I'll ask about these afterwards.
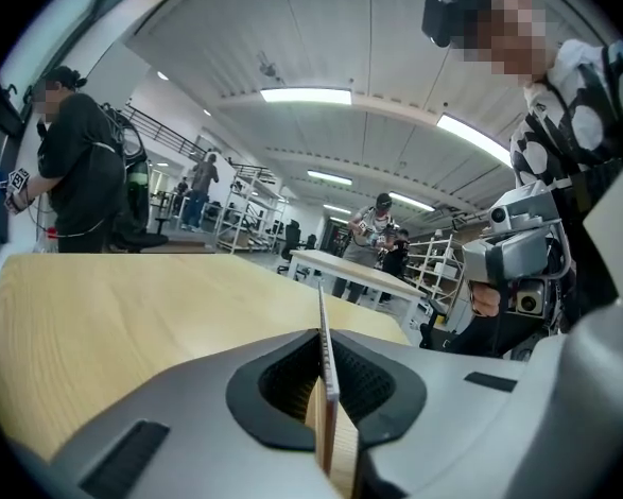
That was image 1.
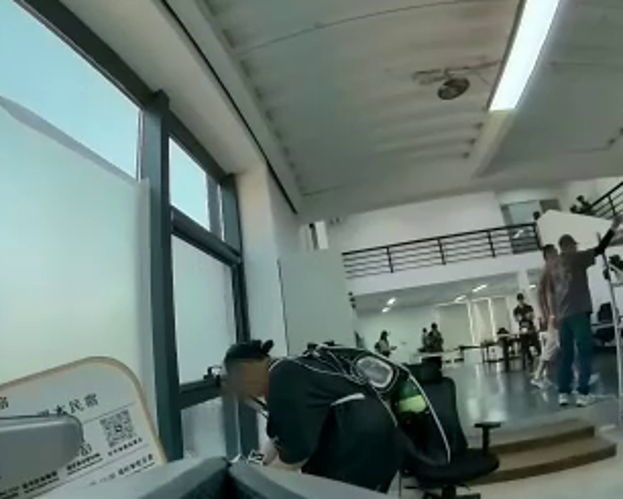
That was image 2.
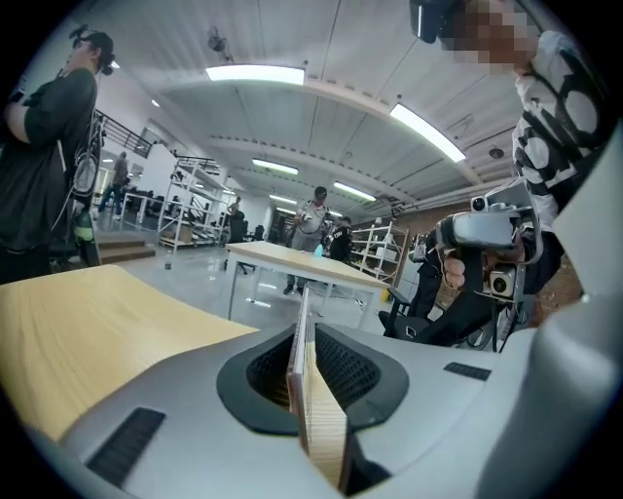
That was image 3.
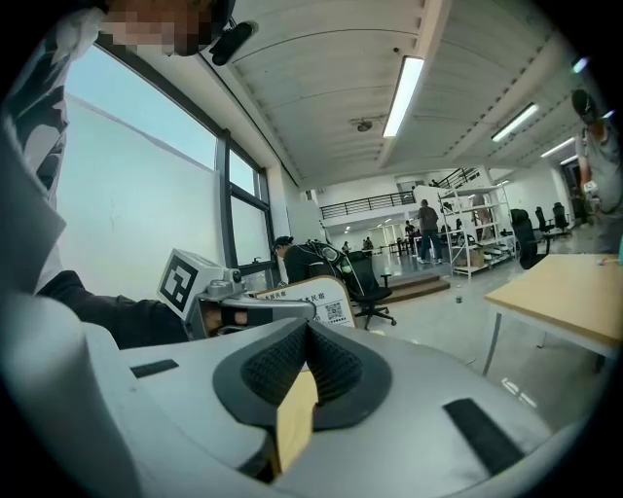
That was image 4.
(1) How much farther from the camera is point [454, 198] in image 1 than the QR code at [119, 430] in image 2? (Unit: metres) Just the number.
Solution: 2.79
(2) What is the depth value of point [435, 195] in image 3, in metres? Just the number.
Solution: 2.91
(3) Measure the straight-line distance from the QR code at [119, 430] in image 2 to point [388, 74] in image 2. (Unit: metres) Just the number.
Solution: 2.39
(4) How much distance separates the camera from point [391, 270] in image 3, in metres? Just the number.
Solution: 3.89
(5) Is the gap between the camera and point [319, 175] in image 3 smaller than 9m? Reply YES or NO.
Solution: YES
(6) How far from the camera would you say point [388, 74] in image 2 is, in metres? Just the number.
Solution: 2.04
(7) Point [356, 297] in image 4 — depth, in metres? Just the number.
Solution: 1.67
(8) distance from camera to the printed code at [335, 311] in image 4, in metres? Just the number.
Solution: 0.17
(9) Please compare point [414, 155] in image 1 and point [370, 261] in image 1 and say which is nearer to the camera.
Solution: point [370, 261] in image 1
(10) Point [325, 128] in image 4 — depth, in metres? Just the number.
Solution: 1.81
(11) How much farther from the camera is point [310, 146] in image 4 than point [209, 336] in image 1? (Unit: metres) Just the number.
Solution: 2.03
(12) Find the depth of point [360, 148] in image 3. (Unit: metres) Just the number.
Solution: 2.37
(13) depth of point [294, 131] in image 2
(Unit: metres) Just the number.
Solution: 2.46
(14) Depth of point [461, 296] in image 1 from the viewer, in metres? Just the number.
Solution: 2.21
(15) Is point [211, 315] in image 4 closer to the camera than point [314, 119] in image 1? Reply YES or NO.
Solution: YES
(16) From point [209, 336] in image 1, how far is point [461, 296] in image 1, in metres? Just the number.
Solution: 3.60
